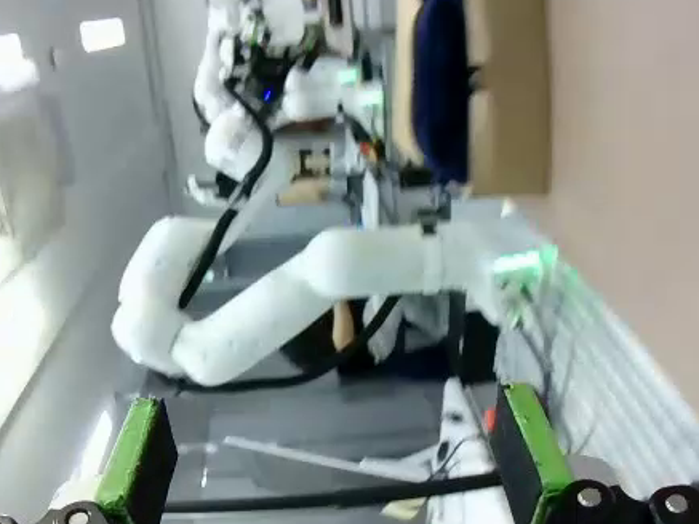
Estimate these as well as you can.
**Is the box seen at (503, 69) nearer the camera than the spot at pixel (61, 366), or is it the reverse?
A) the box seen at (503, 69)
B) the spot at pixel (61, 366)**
A

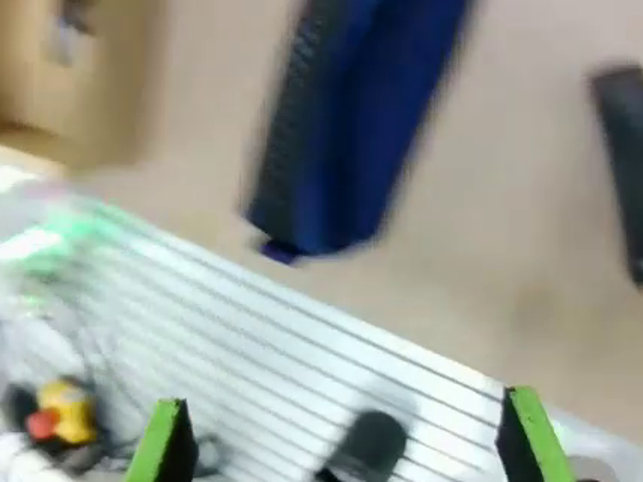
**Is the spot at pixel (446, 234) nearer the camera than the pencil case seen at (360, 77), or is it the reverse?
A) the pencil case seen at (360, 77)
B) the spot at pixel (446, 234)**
A

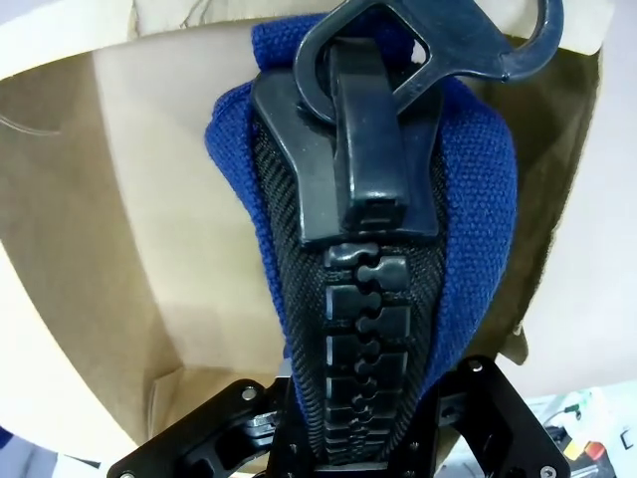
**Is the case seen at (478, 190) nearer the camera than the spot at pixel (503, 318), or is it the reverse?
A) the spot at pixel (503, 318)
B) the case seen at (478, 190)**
B

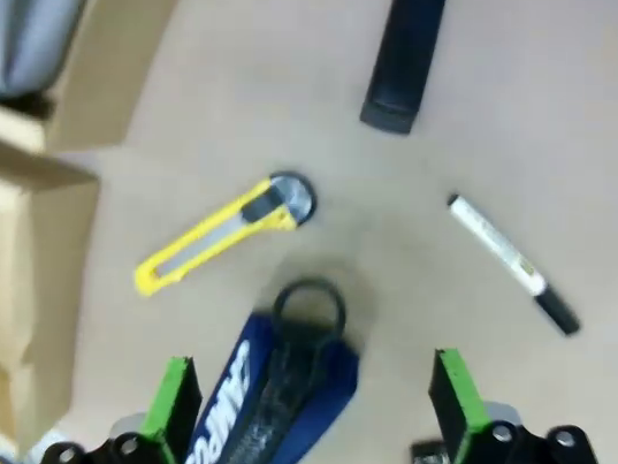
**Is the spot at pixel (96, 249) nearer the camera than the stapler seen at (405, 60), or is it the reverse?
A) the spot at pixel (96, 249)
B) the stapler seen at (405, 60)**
B

